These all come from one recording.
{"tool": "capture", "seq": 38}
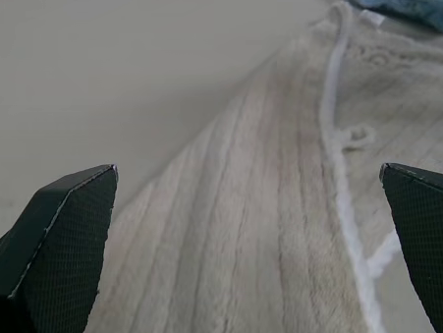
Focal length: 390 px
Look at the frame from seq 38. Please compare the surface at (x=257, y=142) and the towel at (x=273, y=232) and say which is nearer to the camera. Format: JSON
{"answer": "towel at (x=273, y=232)"}

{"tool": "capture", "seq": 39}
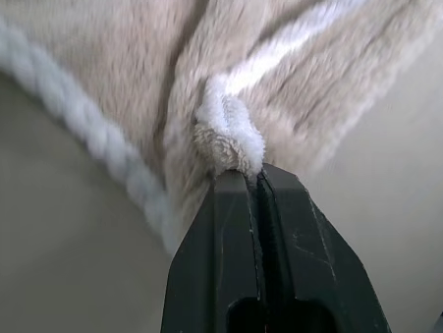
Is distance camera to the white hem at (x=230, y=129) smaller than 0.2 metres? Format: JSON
{"answer": true}

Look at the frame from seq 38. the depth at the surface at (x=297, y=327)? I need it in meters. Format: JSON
{"answer_m": 0.15}

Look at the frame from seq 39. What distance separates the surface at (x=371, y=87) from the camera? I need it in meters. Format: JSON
{"answer_m": 0.12}

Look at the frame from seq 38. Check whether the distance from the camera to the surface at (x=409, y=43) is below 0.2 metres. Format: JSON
{"answer": false}

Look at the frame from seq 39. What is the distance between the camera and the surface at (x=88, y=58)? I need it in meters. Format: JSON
{"answer_m": 0.11}

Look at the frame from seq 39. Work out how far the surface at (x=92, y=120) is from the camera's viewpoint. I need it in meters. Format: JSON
{"answer_m": 0.11}

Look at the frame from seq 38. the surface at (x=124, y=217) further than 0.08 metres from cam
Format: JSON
{"answer": true}

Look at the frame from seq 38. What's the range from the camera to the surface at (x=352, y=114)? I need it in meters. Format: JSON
{"answer_m": 0.27}

